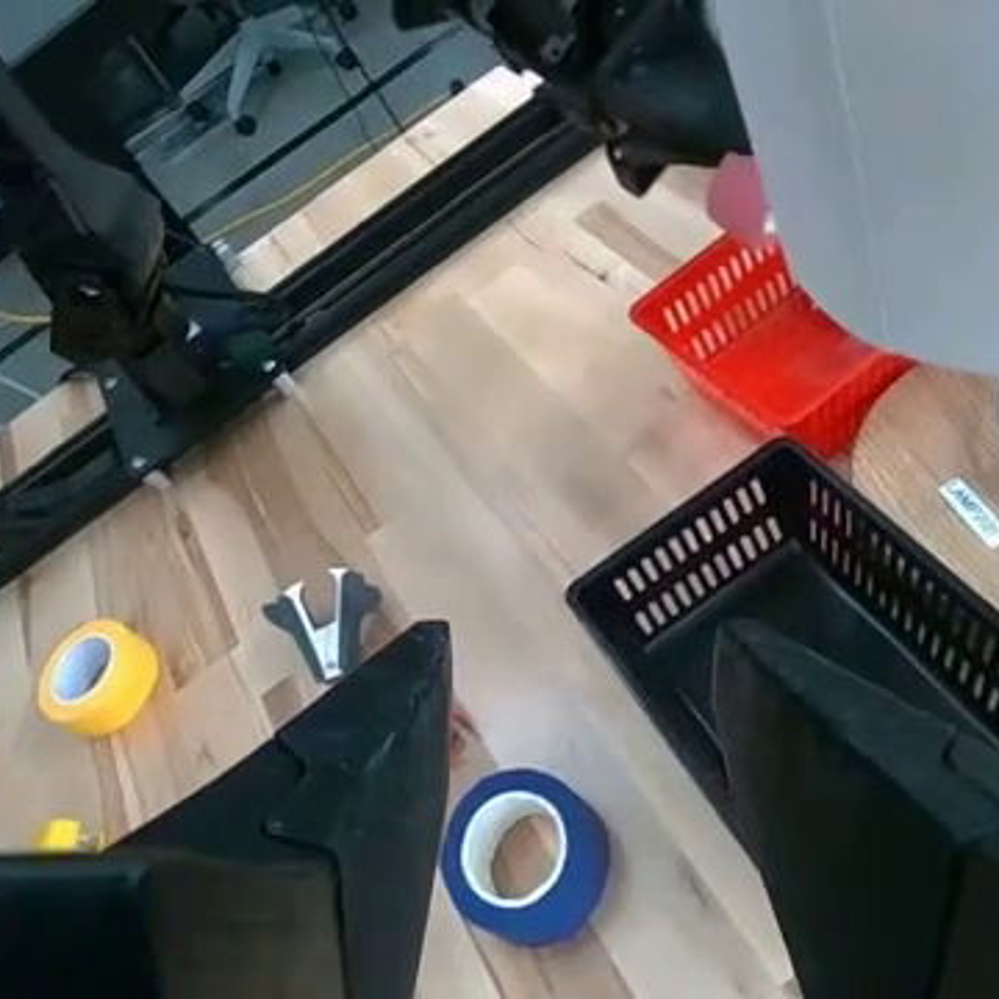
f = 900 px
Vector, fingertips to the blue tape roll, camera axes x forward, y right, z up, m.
[0.213, -0.002, -0.131]

